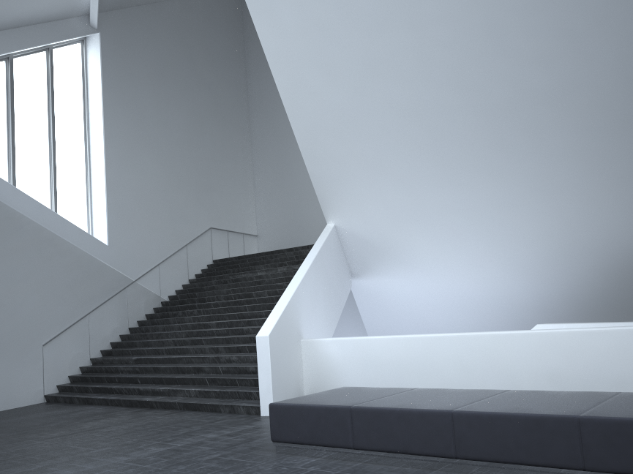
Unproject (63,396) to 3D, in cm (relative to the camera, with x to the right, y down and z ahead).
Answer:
(-548, 346, 1389)

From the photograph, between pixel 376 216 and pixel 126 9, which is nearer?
pixel 376 216

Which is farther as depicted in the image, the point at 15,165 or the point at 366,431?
the point at 15,165

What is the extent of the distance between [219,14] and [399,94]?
14728 millimetres

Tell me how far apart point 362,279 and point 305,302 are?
5.08 metres

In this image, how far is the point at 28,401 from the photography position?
1398 cm

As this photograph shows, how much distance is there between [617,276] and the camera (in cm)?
1237

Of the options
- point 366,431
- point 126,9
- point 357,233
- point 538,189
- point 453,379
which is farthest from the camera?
point 126,9

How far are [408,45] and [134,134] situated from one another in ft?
34.2

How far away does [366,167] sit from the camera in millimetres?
13657

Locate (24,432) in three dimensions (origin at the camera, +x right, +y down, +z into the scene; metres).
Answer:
(-4.64, 3.11, 10.17)

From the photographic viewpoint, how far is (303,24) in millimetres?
11367

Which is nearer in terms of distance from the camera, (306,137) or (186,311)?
(306,137)

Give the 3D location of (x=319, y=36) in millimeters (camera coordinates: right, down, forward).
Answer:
(50, -3507, 11403)

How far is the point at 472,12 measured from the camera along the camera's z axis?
951 cm

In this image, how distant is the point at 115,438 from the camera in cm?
909

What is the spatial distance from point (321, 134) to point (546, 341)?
6.41 metres

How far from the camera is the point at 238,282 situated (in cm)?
1784

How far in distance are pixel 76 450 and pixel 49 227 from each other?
804 centimetres

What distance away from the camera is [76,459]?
7780 millimetres

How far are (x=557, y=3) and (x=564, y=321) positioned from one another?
25.7 feet

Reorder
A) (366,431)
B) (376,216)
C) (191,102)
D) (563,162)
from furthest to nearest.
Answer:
1. (191,102)
2. (376,216)
3. (563,162)
4. (366,431)

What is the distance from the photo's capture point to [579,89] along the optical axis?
9.62 m
